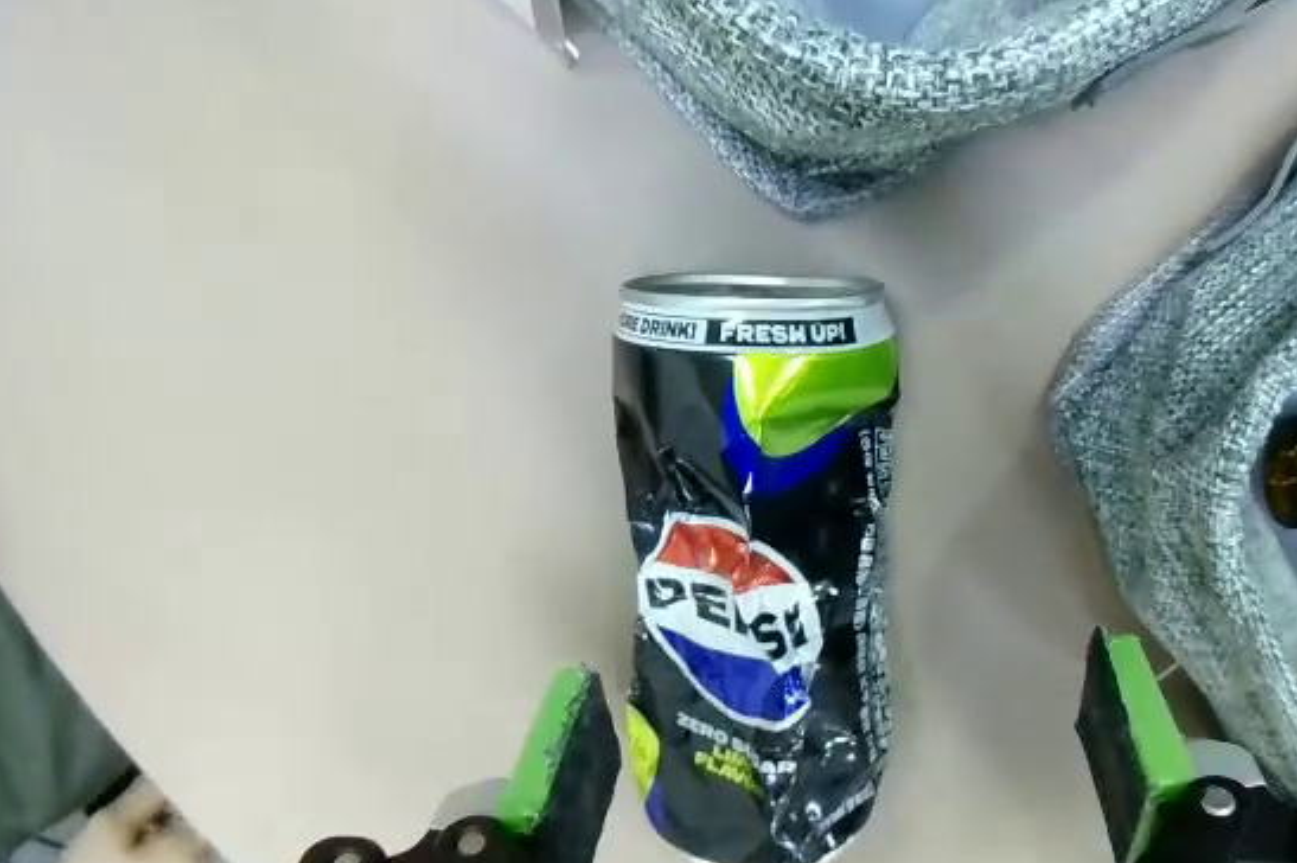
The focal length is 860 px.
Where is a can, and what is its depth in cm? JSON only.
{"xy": [755, 380], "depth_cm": 14.5}
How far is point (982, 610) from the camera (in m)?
0.209
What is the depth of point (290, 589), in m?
0.238
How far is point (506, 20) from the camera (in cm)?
18.4
